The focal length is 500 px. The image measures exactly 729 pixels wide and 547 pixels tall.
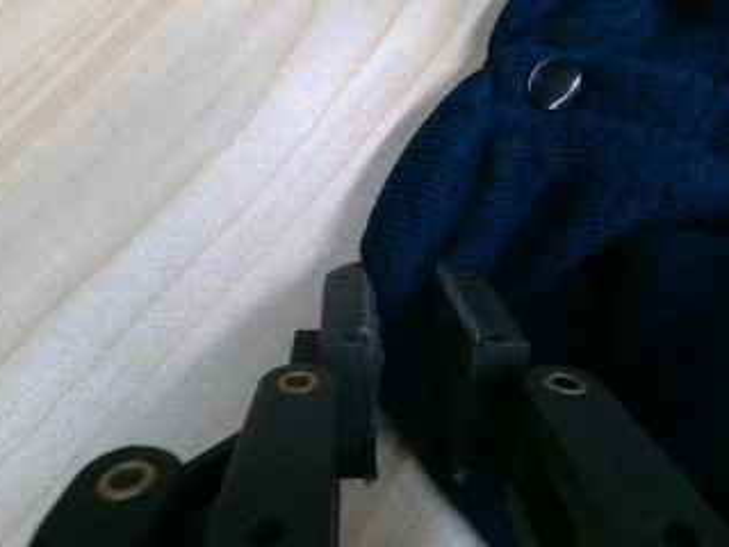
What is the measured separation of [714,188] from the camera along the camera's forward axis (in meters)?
0.09

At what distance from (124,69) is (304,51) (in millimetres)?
46

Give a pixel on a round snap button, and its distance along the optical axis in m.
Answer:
(557, 85), 0.105 m

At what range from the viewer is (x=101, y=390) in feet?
0.34

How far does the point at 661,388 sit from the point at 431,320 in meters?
0.04

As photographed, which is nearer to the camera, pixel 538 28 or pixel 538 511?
pixel 538 511

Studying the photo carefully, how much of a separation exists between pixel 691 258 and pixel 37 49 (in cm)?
15.2

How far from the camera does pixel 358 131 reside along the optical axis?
12.8cm

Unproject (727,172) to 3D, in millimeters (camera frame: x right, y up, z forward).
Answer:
(68, 19, 92)

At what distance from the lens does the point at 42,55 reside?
121mm

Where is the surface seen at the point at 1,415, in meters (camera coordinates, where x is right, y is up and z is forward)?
(-0.075, -0.030, 0.101)

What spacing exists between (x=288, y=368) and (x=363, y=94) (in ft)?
0.28

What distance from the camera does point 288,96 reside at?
0.13 meters

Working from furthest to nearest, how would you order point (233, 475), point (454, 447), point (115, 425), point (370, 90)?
point (370, 90) > point (115, 425) > point (454, 447) > point (233, 475)

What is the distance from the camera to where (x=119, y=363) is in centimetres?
10.6

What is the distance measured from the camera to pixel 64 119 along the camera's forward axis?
0.12 meters

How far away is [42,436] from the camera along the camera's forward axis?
0.10 metres

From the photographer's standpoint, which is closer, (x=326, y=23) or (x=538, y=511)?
(x=538, y=511)
